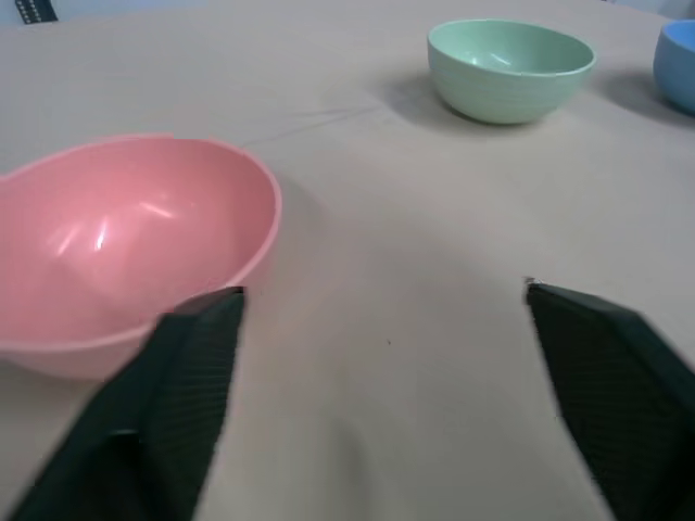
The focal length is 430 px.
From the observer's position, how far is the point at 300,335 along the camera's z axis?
0.671 feet

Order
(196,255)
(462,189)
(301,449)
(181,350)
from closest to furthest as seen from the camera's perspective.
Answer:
1. (181,350)
2. (301,449)
3. (196,255)
4. (462,189)

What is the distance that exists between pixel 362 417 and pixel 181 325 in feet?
0.393

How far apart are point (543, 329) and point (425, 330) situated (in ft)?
0.374

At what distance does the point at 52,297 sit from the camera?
0.660 feet

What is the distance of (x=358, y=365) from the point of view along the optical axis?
0.193 metres

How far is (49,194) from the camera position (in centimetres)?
21.5

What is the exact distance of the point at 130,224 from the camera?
0.773ft

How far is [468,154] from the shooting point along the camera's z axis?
32.8 centimetres

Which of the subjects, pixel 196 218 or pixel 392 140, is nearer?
pixel 196 218

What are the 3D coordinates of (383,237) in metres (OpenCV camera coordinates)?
(0.022, -0.015, 0.256)

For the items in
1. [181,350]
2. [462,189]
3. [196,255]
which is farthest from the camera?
[462,189]

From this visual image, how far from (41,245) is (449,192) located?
0.240 metres

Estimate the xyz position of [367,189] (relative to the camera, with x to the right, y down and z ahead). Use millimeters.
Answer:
(14, -50, 292)

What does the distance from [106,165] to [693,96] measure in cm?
45.4

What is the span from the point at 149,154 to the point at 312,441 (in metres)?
0.175

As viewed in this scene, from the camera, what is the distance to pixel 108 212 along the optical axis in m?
0.233

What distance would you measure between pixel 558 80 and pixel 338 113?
0.567ft

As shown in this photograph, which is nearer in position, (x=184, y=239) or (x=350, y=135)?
(x=184, y=239)

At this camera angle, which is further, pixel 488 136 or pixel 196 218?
pixel 488 136

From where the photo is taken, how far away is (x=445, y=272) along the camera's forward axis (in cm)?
23.6

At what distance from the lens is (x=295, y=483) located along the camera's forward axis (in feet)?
0.509

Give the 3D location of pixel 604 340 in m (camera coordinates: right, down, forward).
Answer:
(0.044, 0.013, 0.073)
